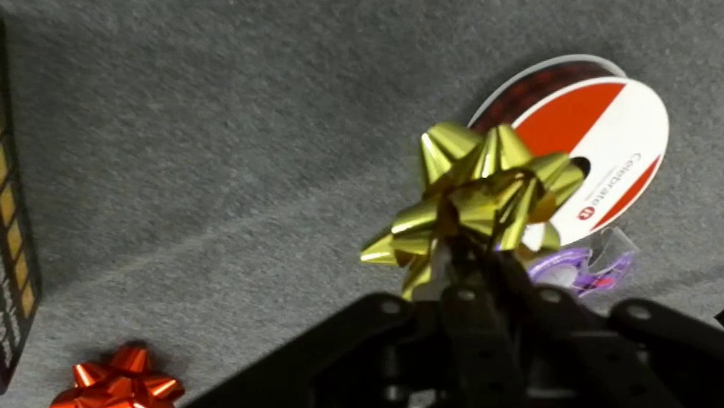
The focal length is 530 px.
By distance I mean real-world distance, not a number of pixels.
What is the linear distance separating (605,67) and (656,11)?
3.3 centimetres

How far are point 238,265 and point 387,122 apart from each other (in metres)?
0.110

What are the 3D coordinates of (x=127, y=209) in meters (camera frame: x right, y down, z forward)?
(-0.106, 0.002, 0.247)

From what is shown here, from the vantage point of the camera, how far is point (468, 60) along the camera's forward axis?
0.784 ft

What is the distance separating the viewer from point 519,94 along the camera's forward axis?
0.241 meters

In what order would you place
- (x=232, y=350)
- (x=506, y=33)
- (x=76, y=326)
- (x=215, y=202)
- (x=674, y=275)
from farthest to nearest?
(x=674, y=275) > (x=232, y=350) > (x=76, y=326) > (x=215, y=202) > (x=506, y=33)

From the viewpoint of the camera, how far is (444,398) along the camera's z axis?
0.320ft

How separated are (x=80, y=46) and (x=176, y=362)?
0.193 metres

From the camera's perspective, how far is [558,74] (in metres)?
0.238

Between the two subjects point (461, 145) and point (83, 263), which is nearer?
point (461, 145)

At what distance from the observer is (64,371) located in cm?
30.1

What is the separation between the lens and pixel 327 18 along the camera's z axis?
0.213 meters

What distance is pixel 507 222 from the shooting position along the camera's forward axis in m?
0.157

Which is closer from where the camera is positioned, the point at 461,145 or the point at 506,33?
the point at 461,145

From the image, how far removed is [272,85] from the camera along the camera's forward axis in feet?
0.741

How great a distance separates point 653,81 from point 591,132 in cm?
5.9

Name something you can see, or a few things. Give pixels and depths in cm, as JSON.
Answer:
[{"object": "red-and-white spool", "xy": [629, 148], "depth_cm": 25.5}, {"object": "red bow", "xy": [118, 399], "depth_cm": 29.6}, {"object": "gold ribbon bow", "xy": [481, 206], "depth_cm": 15.9}, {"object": "grey cloth", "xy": [247, 97], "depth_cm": 22.6}, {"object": "purple tape dispenser", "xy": [578, 276], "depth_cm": 32.3}, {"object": "black box", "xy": [1, 206], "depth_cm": 20.4}]

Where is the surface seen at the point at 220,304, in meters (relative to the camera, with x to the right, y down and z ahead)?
(-0.078, 0.056, 0.299)
